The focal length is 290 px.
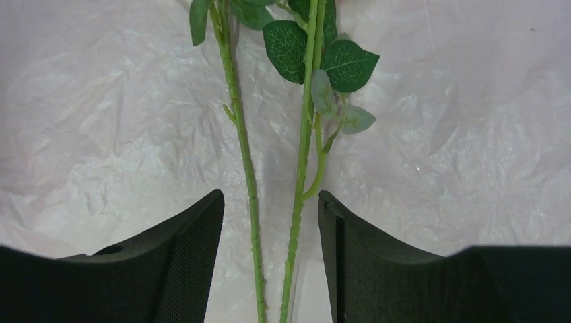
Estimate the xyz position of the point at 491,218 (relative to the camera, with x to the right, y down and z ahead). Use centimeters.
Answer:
(13.3, 3.7, 18.2)

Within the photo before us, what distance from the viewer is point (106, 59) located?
0.20 m

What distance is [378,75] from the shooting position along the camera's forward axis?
184 millimetres

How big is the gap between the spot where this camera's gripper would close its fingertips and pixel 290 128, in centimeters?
6.0

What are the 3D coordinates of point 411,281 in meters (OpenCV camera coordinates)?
(0.021, 0.020, 0.046)

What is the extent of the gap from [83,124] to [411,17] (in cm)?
22.9

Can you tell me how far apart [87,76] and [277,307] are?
20.9 centimetres

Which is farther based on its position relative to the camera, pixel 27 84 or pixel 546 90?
pixel 27 84

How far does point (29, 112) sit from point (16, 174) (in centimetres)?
4.5

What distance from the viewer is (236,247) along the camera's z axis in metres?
0.20

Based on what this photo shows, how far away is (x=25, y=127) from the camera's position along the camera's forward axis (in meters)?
0.20

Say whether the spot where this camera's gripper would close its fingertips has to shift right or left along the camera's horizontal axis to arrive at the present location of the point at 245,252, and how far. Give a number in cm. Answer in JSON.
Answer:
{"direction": "left", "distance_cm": 2.1}

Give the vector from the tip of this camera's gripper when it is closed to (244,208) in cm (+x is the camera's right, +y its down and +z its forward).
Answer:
(-2.1, 1.4, 5.1)

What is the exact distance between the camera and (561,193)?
0.17 meters

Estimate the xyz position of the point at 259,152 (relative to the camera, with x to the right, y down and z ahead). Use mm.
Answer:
(-16, -5, 196)

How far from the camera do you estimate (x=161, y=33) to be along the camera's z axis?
192mm

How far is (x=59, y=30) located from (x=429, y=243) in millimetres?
288

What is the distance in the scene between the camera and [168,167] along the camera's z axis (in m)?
0.20

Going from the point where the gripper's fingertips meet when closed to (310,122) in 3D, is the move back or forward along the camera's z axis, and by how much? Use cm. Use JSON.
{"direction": "forward", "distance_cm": 2.2}

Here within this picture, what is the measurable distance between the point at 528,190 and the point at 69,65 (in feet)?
1.02

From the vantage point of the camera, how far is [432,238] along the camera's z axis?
19.0 centimetres

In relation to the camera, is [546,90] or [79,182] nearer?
[546,90]

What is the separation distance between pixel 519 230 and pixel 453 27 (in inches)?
5.23

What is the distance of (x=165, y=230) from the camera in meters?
0.09

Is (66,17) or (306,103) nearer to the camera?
(306,103)
